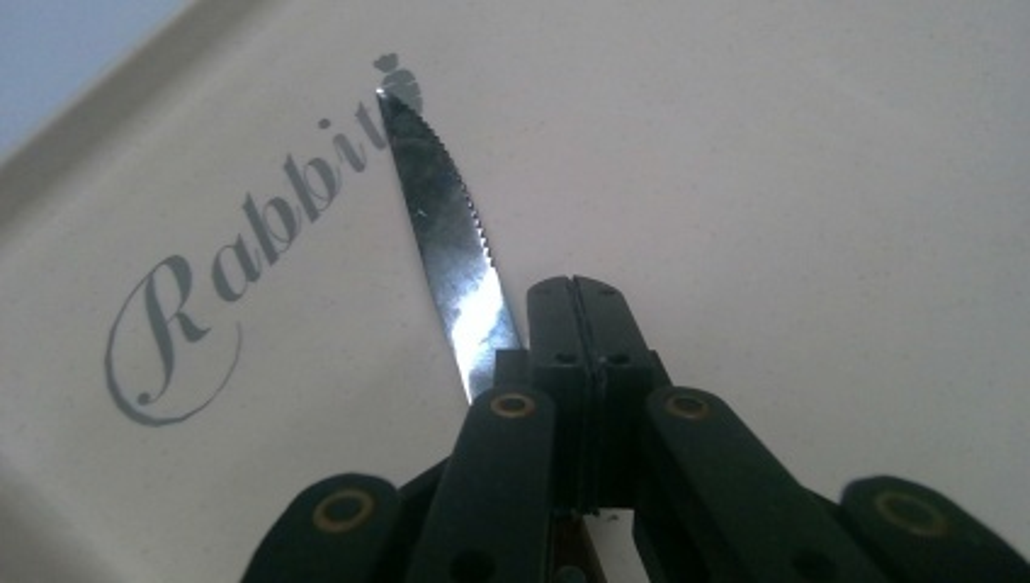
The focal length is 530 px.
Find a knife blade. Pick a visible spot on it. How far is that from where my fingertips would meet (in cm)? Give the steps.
Where the fingertips would meet: pixel (560, 326), depth: about 11.4 cm
Knife blade: pixel (467, 292), depth: about 11.7 cm
Forward = object depth - fingertip depth = 11.7 - 11.4 = 0.3 cm
Right of the fingertips: about -2.0 cm
Down from the fingertips: about -0.7 cm
Distance = sqrt(forward^2 + right^2 + down^2) = sqrt(0.3^2 + (-2.0)^2 + (-0.7)^2) = 2.1 cm
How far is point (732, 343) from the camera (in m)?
0.12
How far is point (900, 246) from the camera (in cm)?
12.5
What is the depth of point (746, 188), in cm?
12.9
